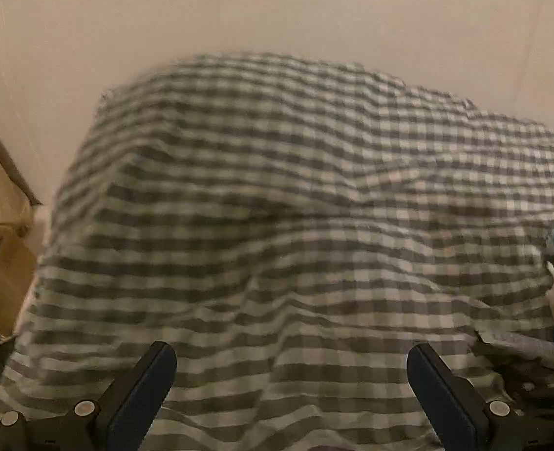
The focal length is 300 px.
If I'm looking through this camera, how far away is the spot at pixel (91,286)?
About 16.3 centimetres.

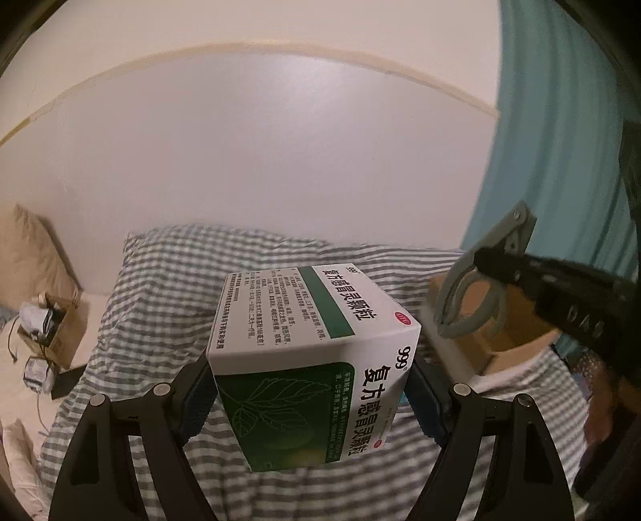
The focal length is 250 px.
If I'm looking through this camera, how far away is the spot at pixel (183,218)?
About 47.2 centimetres.

